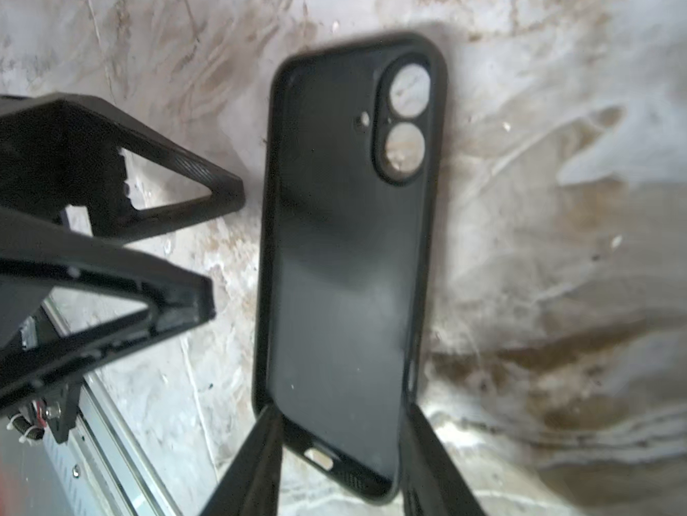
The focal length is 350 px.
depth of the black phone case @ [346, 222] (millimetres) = 134
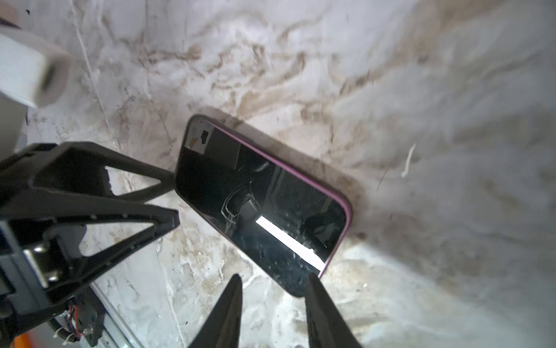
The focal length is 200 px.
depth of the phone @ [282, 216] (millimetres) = 138
